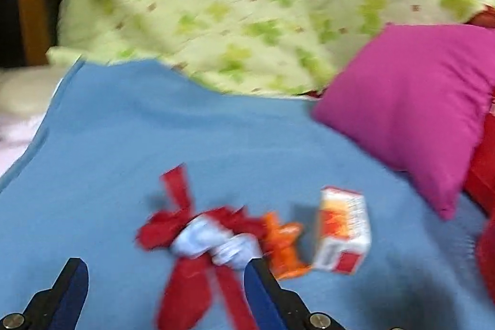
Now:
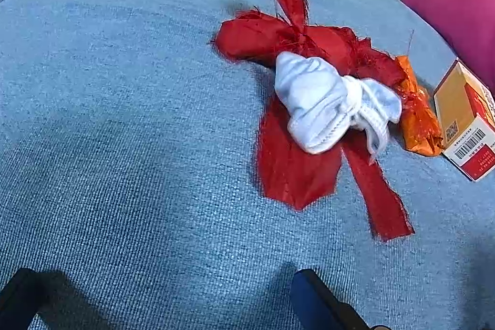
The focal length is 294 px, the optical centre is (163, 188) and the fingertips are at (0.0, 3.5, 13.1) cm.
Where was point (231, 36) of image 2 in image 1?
[144, 236]
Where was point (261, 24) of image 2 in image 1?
[163, 222]
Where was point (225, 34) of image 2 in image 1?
[141, 234]
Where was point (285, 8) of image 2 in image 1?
[180, 205]
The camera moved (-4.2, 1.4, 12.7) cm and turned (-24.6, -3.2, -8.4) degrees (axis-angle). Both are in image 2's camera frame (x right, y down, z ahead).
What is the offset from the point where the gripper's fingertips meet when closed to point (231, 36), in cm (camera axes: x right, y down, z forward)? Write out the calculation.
Match in image 1: (144, 236)
Lens distortion: too large to triangulate
Estimated depth ≈ 16.1 cm
Right of the camera ≈ 4.2 cm
Down from the camera ≈ -9.4 cm
From the fingertips = (right, down, depth) - fingertips = (4.2, -9.4, 16.1) - (0.0, 3.5, 13.1) = (4.2, -12.9, 3.0) cm
Between the fingers? no
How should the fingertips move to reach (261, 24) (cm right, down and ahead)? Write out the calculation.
Match in image 1: (163, 222)
Lens distortion: too large to triangulate
Estimated depth ≈ 15.6 cm
Right of the camera ≈ 6.2 cm
Down from the camera ≈ -10.3 cm
From the fingertips = (right, down, depth) - fingertips = (6.2, -10.3, 15.6) - (0.0, 3.5, 13.1) = (6.2, -13.8, 2.5) cm
Between the fingers? no
